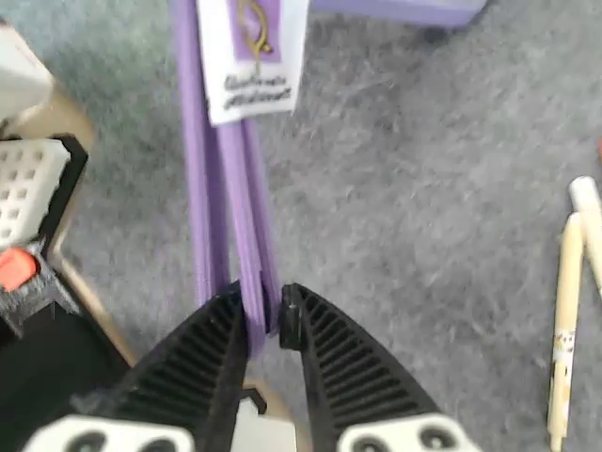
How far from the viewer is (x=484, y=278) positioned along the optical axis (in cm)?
25.0

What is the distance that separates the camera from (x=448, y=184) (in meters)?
0.243

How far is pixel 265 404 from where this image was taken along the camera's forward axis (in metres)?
0.246

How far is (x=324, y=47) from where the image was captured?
0.754 ft

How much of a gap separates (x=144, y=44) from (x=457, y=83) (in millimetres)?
170

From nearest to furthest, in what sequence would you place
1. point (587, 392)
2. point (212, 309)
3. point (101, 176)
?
point (212, 309) → point (101, 176) → point (587, 392)

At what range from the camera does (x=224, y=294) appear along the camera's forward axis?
12.3 centimetres

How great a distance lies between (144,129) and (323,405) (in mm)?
190

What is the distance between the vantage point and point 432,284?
0.248 m

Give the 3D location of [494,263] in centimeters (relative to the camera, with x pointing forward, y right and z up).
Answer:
(25.0, 10.8, -2.1)

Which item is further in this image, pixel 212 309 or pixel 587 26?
pixel 587 26

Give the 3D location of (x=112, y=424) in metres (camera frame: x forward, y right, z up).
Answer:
(0.071, -0.033, -0.033)

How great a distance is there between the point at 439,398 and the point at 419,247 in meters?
0.093

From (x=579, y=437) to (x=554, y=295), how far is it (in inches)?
3.71

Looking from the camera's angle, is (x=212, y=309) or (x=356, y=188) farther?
(x=356, y=188)

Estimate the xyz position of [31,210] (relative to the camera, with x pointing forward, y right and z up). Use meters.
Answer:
(0.219, -0.144, 0.008)

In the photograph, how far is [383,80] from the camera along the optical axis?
23.4 cm

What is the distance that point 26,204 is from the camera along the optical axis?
0.218 meters

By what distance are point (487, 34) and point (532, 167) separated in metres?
0.079

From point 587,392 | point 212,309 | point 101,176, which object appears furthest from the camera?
point 587,392

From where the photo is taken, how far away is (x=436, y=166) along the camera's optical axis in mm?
242

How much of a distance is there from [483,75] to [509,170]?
0.183ft
